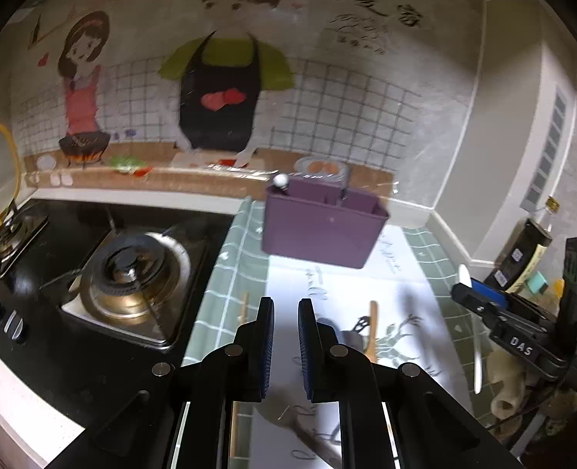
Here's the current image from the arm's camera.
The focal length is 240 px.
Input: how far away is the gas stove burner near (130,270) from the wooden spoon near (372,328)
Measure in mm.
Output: roughly 336mm
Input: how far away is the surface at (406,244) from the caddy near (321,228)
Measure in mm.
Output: roughly 249mm
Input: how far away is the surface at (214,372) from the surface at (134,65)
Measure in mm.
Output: roughly 564mm
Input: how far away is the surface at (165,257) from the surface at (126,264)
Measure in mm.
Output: roughly 59mm
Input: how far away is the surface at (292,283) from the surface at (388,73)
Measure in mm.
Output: roughly 433mm
